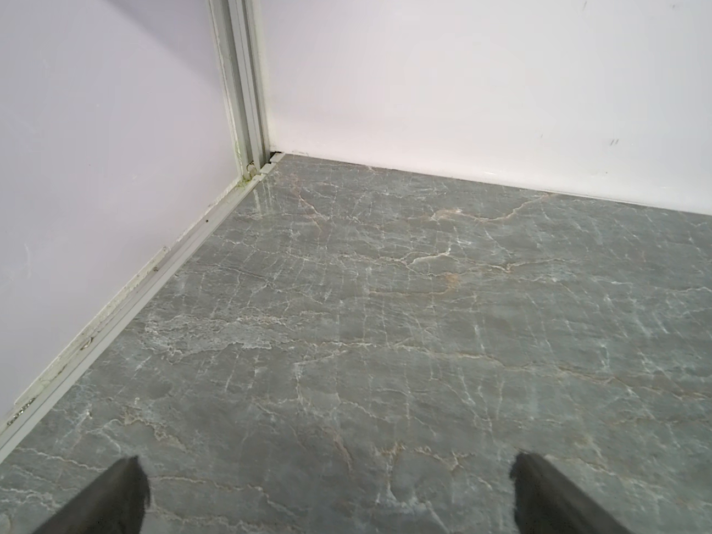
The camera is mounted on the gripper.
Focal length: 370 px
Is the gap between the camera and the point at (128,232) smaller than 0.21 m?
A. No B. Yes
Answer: A
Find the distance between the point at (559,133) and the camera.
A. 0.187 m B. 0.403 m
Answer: B
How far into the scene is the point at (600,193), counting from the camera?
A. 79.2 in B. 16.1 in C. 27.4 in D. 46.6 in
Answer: B
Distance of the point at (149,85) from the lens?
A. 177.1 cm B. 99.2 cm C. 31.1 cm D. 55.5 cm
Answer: C
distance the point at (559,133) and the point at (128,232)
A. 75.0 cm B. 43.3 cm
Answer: B
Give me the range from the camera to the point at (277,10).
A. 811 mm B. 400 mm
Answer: B
